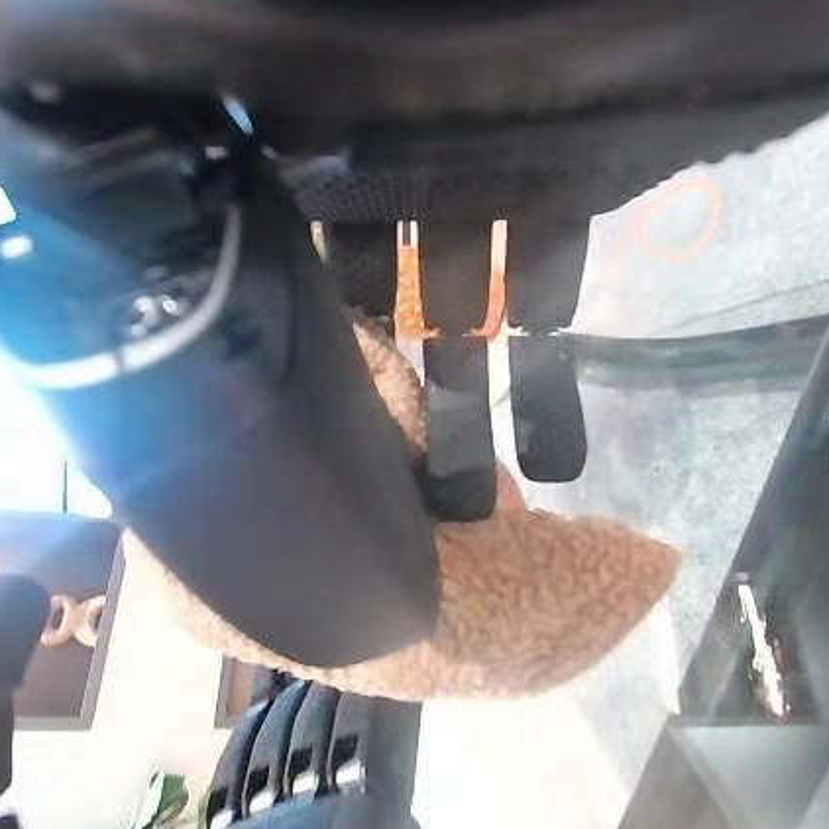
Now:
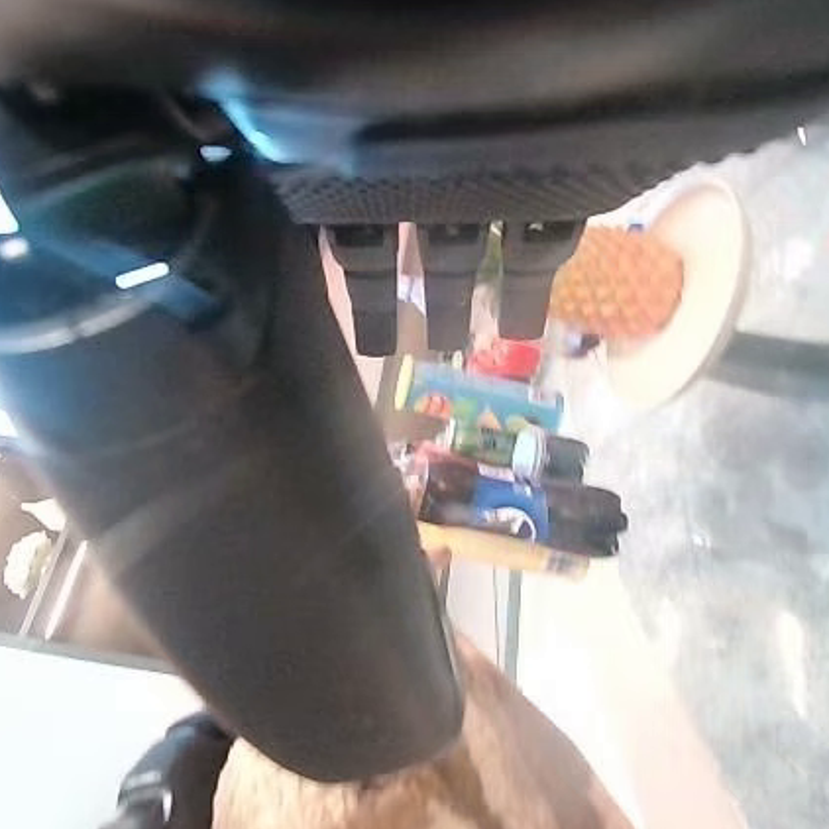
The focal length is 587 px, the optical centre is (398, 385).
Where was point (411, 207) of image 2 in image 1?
on the gripper
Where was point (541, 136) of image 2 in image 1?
on the gripper
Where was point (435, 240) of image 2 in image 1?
on the gripper
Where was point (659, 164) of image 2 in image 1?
on the gripper
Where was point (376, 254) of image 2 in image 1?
on the gripper
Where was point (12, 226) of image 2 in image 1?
on the gripper
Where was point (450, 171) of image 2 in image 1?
on the gripper
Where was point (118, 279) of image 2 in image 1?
moved
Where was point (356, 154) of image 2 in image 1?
on the gripper
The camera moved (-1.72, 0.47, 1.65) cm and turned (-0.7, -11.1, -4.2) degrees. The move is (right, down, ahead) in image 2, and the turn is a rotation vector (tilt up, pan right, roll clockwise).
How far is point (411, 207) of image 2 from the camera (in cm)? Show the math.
Same point in image 1: it moves with the camera, so can't triangulate
Depth ≈ 7.7 cm
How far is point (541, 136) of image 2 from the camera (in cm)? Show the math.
Same point in image 1: it moves with the camera, so can't triangulate
Depth ≈ 5.6 cm
